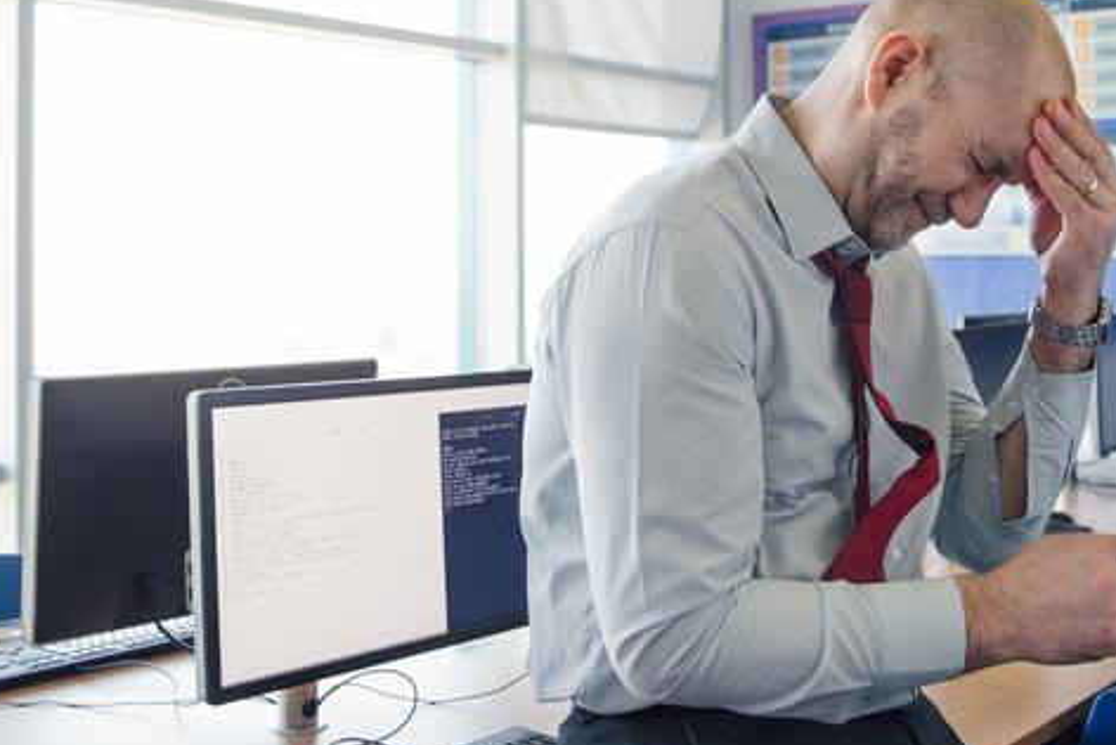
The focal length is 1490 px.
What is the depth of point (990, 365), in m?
3.287
